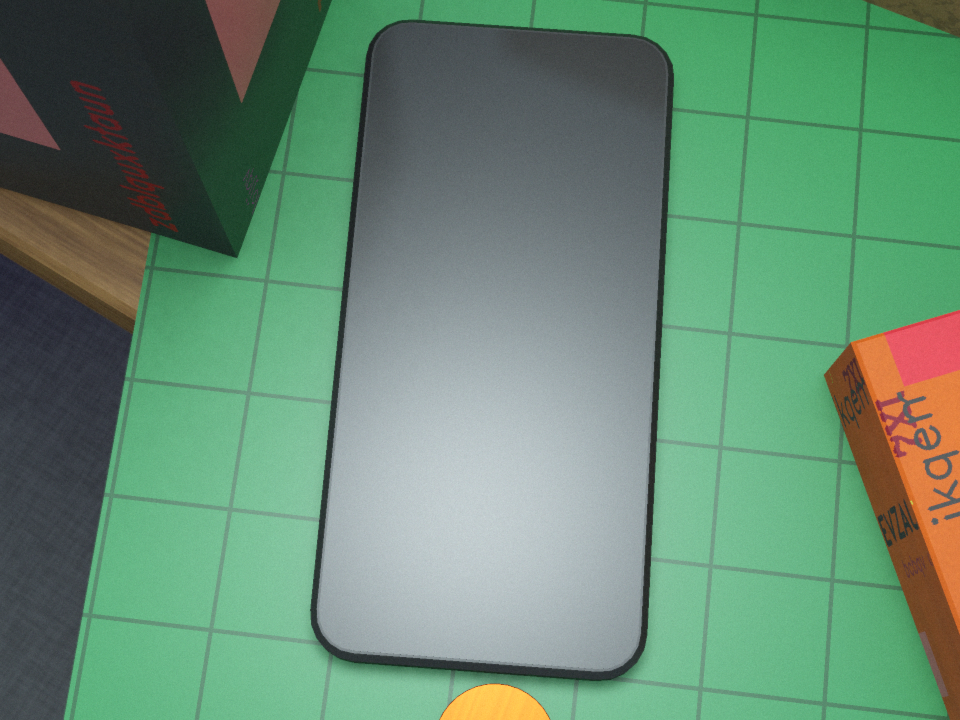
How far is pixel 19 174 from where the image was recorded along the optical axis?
351mm

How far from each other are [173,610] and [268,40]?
121mm

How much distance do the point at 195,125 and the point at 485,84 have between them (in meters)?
0.09

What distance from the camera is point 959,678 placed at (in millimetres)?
322

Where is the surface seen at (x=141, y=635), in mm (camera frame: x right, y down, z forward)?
(-71, 58, 342)

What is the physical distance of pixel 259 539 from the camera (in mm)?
347

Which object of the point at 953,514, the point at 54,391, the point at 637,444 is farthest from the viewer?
the point at 54,391

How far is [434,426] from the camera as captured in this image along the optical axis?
345 mm

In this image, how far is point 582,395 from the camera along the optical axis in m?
0.35

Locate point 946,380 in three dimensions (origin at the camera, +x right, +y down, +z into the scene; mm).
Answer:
(94, 4, 326)

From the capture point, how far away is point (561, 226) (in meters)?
0.36

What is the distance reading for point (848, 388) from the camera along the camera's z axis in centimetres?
34.0

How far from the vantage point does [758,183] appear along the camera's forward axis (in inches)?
14.47

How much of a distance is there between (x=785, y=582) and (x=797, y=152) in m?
0.10

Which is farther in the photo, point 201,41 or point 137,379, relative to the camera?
point 137,379

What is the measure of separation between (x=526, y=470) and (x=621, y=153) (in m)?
0.07

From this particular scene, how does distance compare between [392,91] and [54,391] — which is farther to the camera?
[54,391]
